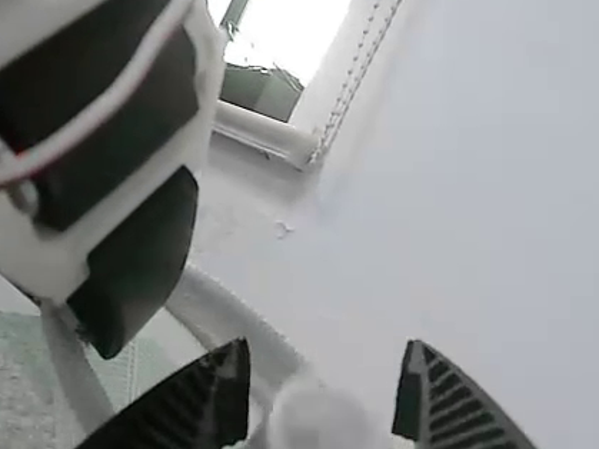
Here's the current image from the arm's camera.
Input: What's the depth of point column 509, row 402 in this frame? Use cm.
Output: About 40.8 cm
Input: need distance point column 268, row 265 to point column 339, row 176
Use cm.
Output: About 9.7 cm
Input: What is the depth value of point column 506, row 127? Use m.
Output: About 0.471 m
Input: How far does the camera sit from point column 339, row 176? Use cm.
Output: About 54.1 cm
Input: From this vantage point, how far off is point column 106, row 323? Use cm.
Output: About 12.4 cm
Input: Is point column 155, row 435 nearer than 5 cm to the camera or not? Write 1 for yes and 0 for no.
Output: 0
